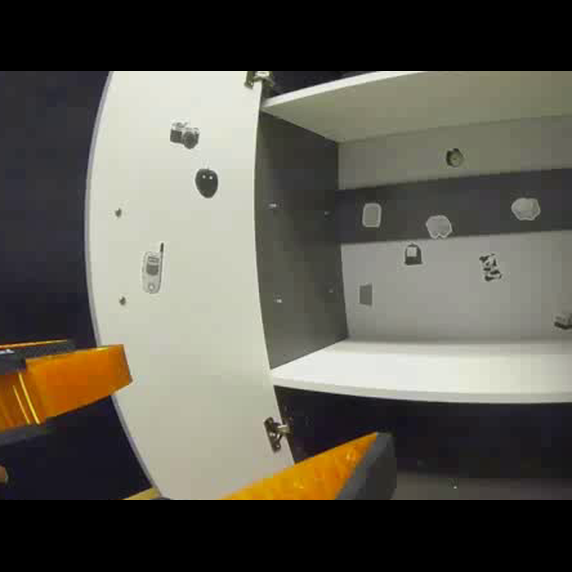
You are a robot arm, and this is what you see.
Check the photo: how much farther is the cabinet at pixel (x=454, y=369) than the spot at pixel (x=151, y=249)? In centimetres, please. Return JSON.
{"result_cm": 7.4}

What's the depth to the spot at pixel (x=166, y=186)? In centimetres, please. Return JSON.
{"result_cm": 44.9}

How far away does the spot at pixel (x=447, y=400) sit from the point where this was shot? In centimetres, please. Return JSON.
{"result_cm": 43.1}

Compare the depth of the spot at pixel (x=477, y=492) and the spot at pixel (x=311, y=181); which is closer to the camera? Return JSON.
{"result": "spot at pixel (x=477, y=492)"}

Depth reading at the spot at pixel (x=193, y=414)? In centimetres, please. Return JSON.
{"result_cm": 47.1}

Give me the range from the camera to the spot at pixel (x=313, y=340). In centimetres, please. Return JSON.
{"result_cm": 71.7}

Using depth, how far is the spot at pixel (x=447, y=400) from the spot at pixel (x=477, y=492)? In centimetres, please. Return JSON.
{"result_cm": 19.4}

